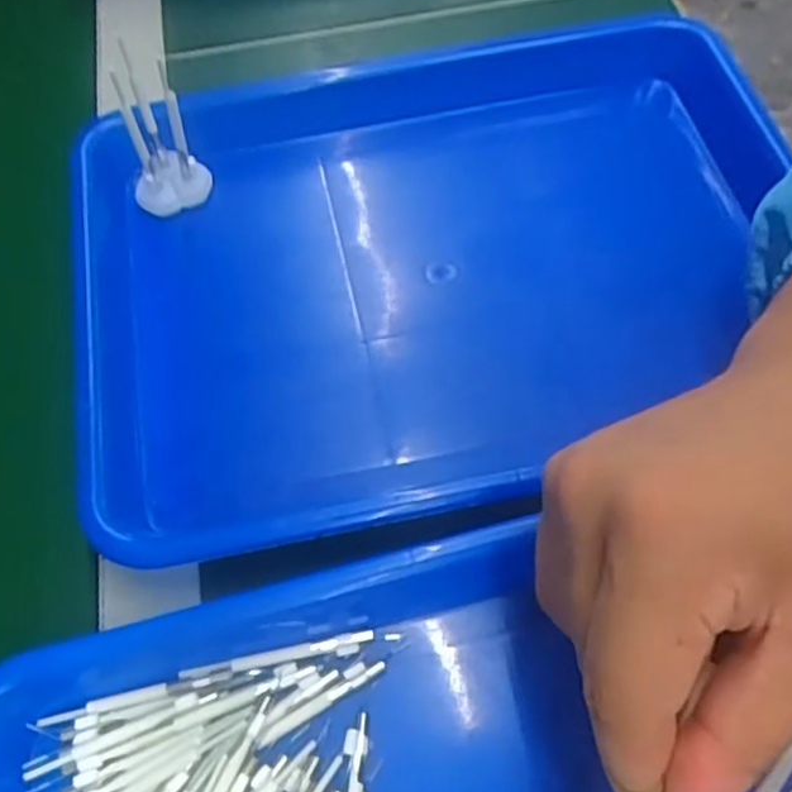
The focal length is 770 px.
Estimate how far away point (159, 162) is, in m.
0.36
